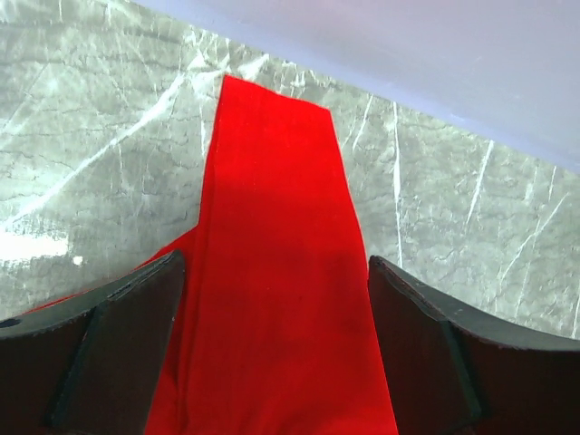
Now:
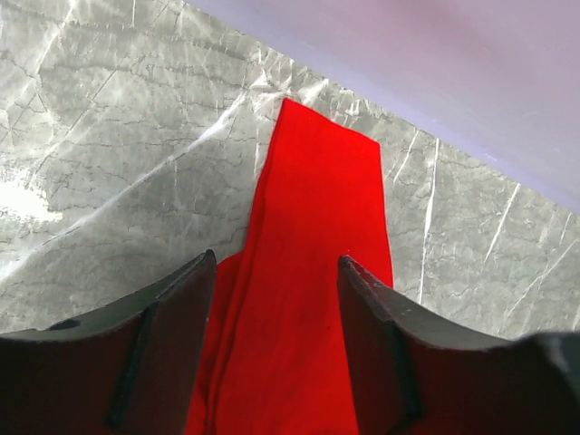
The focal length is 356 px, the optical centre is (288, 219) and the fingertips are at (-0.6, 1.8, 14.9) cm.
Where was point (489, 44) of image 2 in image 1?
out of view
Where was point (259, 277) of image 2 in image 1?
[219, 252]
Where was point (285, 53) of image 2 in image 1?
[220, 33]
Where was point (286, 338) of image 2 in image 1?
[256, 313]
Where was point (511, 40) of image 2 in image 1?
out of view
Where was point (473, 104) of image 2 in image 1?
[417, 59]
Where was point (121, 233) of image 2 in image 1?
[71, 218]
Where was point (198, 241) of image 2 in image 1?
[151, 221]
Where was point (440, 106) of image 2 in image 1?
[387, 67]
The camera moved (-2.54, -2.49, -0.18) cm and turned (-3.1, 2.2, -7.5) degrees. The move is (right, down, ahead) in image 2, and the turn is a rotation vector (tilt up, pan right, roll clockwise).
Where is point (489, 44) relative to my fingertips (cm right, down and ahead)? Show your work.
In image 1: out of view, so can't triangulate
Depth ≈ 13.6 cm
Right of the camera ≈ 7.8 cm
Down from the camera ≈ -6.8 cm
From the fingertips = (right, down, depth) - fingertips = (7.8, -6.8, 13.6) - (-0.6, 1.8, 14.9) = (8.4, -8.6, -1.3) cm
Is that point where the fingertips would close? no
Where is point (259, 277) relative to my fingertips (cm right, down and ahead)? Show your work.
In image 1: (219, 252)
Lens distortion: small
Corrected for the turn = (219, 252) rotated by (3.1, -2.2, 7.5) degrees = (202, 223)
Parallax in x = 202 - 259 = -57 px
Pixels from centre = 202 - 288 = -86 px
Depth = (focal length * move right - pixels from centre * move ahead) / parallax = (356 * (-2.54) - (-86) * (-0.18)) / (-57) = (-904.24 - 15.48) / (-57) = -919.72 / (-57) = 16.1 cm
Right of the camera = (x - centre x) * depth / focal length = (259 - 288) * 16.1 / 356 = -1.3 cm
Down from the camera = (y - centre y) * depth / focal length = (277 - 219) * 16.1 / 356 = 2.6 cm
From the fingertips = (right, down, depth) - fingertips = (-1.3, 2.6, 16.1) - (-0.6, 1.8, 14.9) = (-0.7, 0.8, 1.2) cm
Is that point where the fingertips would close? maybe
